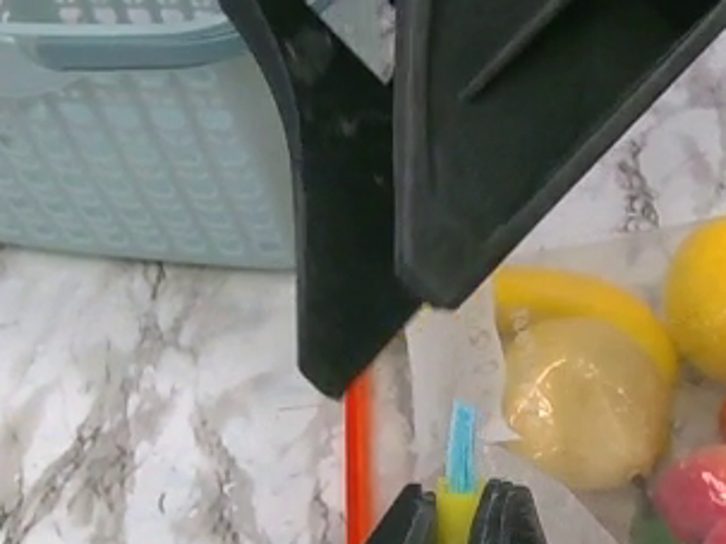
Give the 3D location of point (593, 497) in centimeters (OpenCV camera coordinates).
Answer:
(9.7, 9.4, 38.0)

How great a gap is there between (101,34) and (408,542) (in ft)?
1.126

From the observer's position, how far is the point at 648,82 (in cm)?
16.3

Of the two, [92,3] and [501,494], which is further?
[92,3]

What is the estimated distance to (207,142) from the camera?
0.457 meters

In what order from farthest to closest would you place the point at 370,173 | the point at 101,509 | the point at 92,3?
the point at 92,3, the point at 101,509, the point at 370,173

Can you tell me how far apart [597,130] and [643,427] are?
0.805 feet

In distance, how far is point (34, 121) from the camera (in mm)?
471

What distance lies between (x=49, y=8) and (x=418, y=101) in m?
0.543

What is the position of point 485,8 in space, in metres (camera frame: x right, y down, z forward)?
(0.022, -0.046, 0.170)

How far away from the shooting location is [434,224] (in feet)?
0.507

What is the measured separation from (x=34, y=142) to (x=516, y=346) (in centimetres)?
25.1

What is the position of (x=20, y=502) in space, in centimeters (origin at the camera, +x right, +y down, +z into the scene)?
(-16.3, 11.2, 46.9)

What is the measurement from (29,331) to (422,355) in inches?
8.96

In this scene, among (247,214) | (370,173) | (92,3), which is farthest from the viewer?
(92,3)

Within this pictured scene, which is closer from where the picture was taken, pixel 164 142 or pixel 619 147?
pixel 164 142

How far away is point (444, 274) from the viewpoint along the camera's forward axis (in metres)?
0.152

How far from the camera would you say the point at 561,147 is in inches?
6.46

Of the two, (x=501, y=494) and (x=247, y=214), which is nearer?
(x=501, y=494)

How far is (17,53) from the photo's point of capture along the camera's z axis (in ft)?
1.402

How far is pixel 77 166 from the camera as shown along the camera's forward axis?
19.47 inches

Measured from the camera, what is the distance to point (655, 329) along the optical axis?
42.8 centimetres

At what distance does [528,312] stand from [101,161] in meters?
0.218
